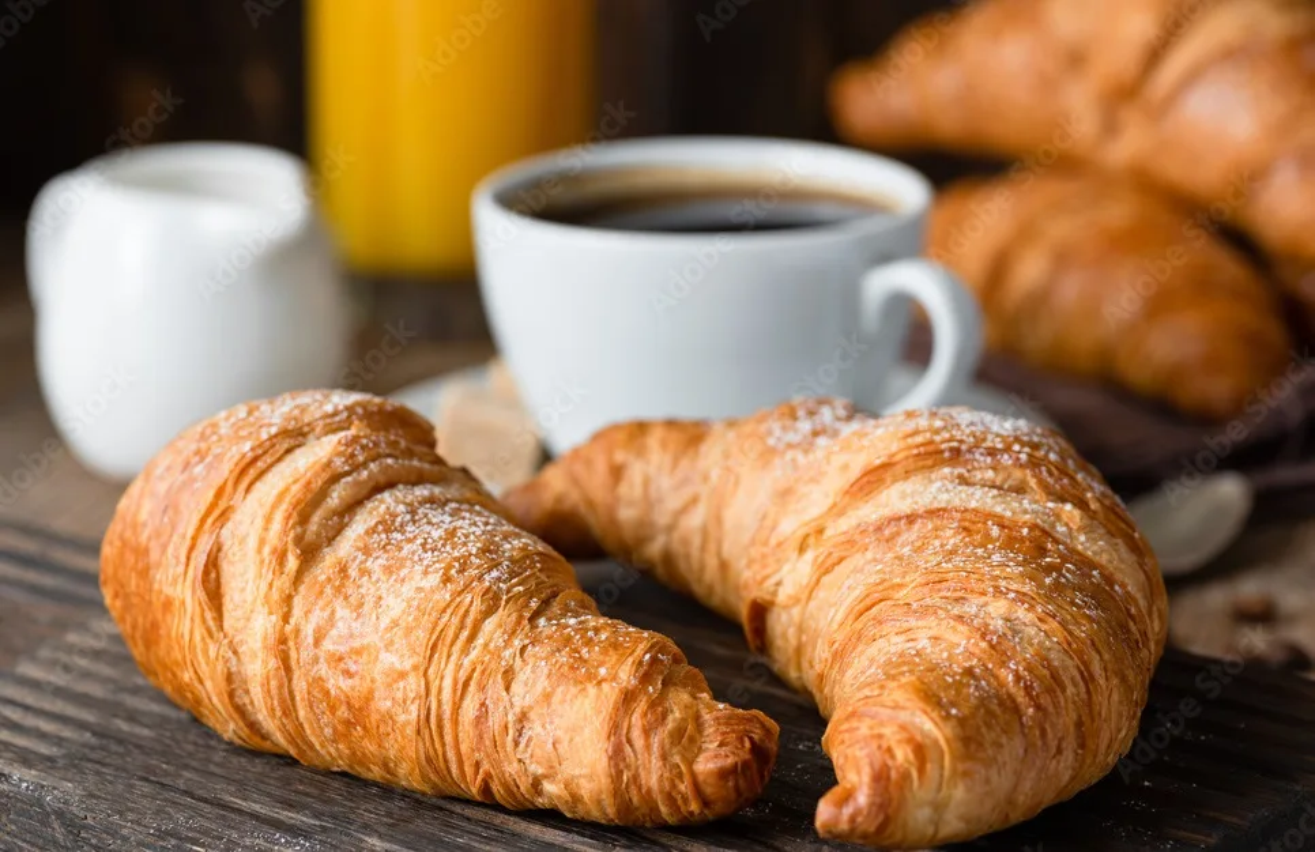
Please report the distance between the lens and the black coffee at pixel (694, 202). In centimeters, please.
55.1 cm

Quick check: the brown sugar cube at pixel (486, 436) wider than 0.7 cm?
Yes

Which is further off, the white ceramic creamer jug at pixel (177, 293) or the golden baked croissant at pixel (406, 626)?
The white ceramic creamer jug

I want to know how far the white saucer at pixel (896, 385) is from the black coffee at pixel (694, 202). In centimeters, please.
6.1 cm

